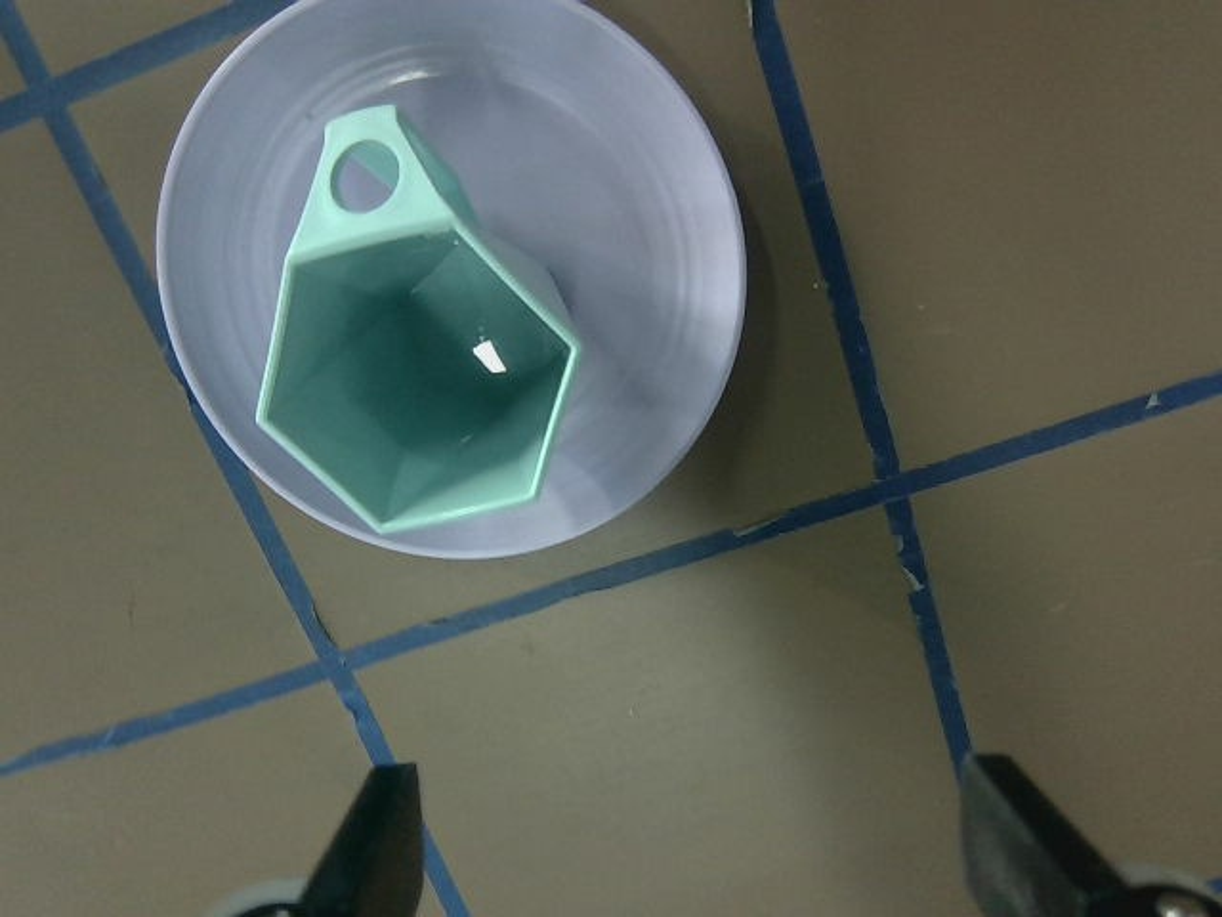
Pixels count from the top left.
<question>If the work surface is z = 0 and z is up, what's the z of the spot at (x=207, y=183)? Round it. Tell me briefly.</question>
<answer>Relative to the work surface, the height of the spot at (x=207, y=183) is 2 cm.</answer>
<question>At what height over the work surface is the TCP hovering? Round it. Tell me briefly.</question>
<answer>The fingertips are 19 cm off the work surface.</answer>
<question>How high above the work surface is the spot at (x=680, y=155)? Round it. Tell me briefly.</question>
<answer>The spot at (x=680, y=155) is 2 cm above the work surface.</answer>
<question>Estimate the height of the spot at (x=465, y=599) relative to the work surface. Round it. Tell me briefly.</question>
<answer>The spot at (x=465, y=599) is 0 cm above the work surface.</answer>
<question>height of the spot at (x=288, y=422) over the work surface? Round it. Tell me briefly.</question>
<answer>The spot at (x=288, y=422) is 10 cm above the work surface.</answer>
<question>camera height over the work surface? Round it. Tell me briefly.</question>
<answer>The lens's height over the work surface is 33 cm.</answer>
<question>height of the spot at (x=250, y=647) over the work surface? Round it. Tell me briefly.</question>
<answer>Measured up from the work surface, the spot at (x=250, y=647) is at 0 cm.</answer>
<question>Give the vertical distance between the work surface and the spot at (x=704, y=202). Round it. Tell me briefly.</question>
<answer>Measured up from the work surface, the spot at (x=704, y=202) is at 2 cm.</answer>
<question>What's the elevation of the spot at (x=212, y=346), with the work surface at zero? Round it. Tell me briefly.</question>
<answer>The spot at (x=212, y=346) is 2 cm above the work surface.</answer>
